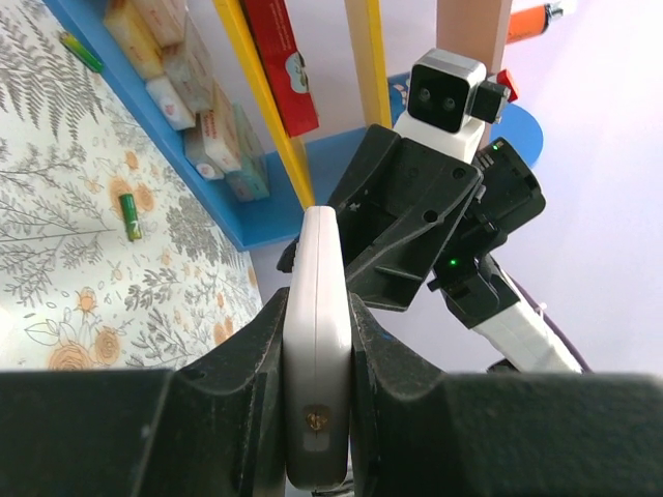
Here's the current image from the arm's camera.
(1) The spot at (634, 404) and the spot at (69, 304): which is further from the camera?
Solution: The spot at (69, 304)
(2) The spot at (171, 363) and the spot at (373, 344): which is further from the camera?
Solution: The spot at (171, 363)
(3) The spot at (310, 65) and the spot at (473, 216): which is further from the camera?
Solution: The spot at (310, 65)
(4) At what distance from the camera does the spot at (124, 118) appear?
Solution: 0.415 m
